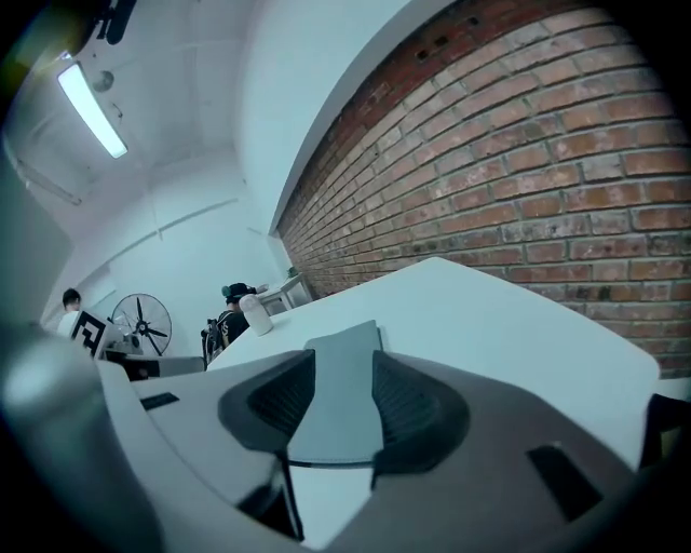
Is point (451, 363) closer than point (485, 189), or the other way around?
point (451, 363)

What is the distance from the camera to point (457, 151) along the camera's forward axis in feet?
1.092

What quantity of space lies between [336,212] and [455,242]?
0.657 metres

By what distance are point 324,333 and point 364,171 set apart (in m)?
0.642

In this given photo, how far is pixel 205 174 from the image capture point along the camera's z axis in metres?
1.771

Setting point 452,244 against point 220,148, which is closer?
point 452,244

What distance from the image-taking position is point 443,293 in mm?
303

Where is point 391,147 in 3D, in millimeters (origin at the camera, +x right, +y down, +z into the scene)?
(162, -442, 480)

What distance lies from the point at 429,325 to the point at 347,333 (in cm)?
14.9

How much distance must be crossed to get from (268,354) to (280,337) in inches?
2.84

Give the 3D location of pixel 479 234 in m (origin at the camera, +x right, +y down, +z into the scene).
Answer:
(0.390, -0.109, 0.387)

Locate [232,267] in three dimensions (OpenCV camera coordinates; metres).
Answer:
(-1.577, -0.072, 2.007)

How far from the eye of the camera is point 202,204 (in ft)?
5.864

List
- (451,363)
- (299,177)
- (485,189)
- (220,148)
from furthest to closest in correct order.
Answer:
(220,148), (299,177), (485,189), (451,363)

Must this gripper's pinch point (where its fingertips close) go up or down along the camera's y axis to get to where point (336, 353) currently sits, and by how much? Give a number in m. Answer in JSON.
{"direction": "down", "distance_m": 0.082}

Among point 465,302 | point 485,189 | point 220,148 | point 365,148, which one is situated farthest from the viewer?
point 220,148

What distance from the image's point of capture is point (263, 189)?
1.424 metres

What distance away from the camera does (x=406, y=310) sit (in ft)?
1.013

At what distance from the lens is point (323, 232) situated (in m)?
1.142

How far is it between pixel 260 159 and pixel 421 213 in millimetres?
1436

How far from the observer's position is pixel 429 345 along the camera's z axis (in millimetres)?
200

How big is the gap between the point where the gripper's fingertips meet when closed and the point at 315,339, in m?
0.235

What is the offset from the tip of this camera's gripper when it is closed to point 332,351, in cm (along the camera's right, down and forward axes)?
(-1.6, 8.3, 15.7)

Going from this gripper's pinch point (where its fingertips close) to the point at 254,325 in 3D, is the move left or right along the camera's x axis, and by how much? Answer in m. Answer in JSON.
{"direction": "left", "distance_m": 0.291}

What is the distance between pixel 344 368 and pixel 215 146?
3333 millimetres

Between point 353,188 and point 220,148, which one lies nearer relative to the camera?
point 353,188

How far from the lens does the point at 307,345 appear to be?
30.7 cm
